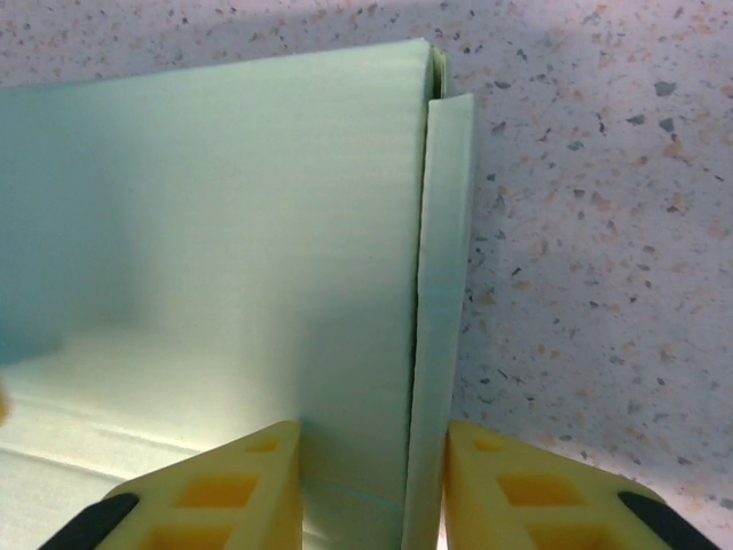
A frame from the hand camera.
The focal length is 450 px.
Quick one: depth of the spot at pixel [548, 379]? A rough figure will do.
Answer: 112 mm
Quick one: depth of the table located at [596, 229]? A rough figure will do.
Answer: 110 mm
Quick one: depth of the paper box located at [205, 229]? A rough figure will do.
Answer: 100 mm
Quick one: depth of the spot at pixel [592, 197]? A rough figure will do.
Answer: 110 mm
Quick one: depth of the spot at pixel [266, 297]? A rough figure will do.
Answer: 94 mm
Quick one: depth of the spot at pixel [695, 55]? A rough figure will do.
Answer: 104 mm
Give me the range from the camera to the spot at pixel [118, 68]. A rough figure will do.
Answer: 167 mm
